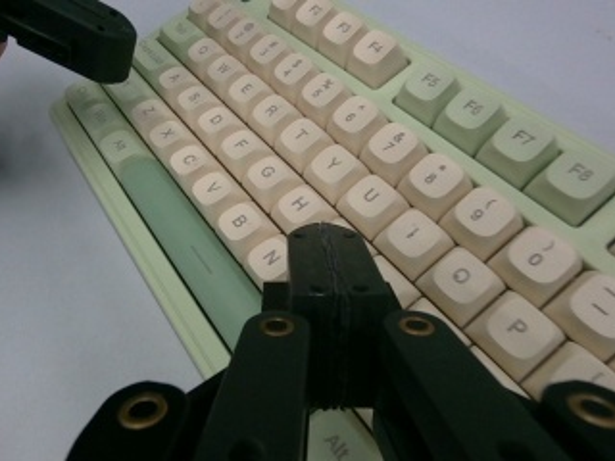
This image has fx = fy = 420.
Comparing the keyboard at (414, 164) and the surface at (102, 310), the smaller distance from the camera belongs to the keyboard at (414, 164).
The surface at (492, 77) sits 19.9 cm from the camera.
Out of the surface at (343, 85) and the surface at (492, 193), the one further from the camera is the surface at (343, 85).
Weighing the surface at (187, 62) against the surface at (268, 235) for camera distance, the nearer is the surface at (268, 235).
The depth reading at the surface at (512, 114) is 14.4 cm.
